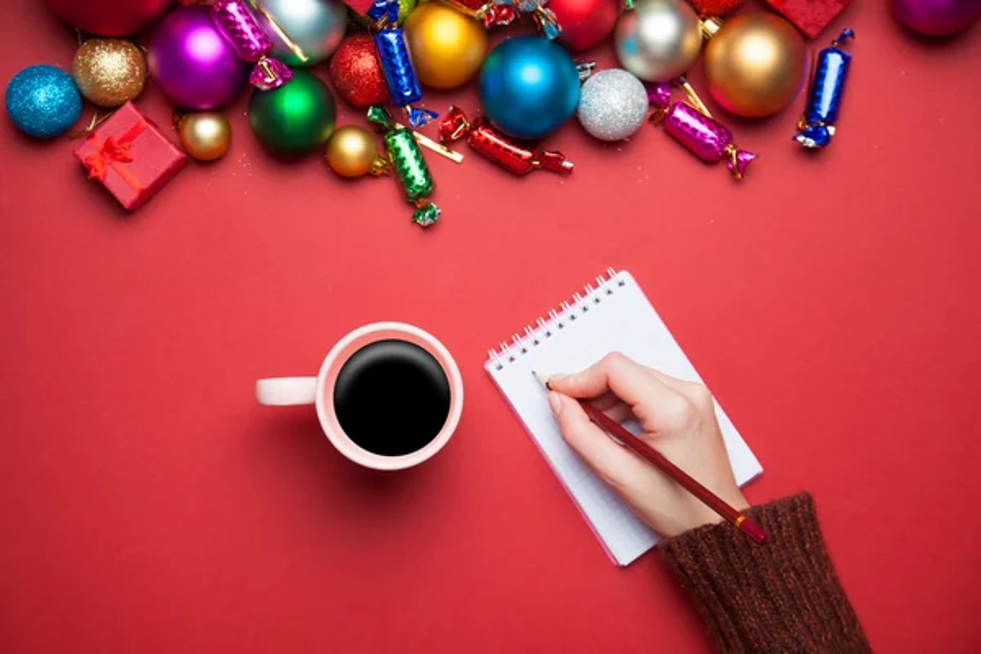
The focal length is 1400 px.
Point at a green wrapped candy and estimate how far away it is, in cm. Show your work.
Position in the image: (407, 165)
Edge pixels: (380, 107), (432, 223)
Span in pixels = √((432 − 380)² + (223 − 107)²) = 127 px
Actual span ≈ 7.9 cm
Distance = focal length × actual span / span in pixels = 1400 × 7.9 / 127 = 87.1 cm
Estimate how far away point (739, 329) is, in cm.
90.1
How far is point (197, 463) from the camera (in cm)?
87.0
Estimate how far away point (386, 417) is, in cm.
79.8
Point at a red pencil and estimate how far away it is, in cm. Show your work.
Position in the image: (667, 468)
Edge pixels: (535, 373), (765, 538)
Span in pixels = √((765 − 535)² + (538 − 373)²) = 283 px
Actual span ≈ 16.4 cm
Distance = focal length × actual span / span in pixels = 1400 × 16.4 / 283 = 81.1 cm
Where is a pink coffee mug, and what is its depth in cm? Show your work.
Position in the image: (329, 378)
Edge pixels: (255, 393), (461, 391)
Span in pixels = √((461 − 255)² + (393 − 391)²) = 206 px
Actual span ≈ 11.6 cm
Distance = focal length × actual span / span in pixels = 1400 × 11.6 / 206 = 78.8 cm
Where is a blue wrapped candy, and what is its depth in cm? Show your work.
Position in the image: (826, 94)
Edge pixels: (810, 146), (846, 28)
Span in pixels = √((846 − 810)² + (146 − 28)²) = 123 px
Actual span ≈ 7.8 cm
Distance = focal length × actual span / span in pixels = 1400 × 7.8 / 123 = 88.8 cm
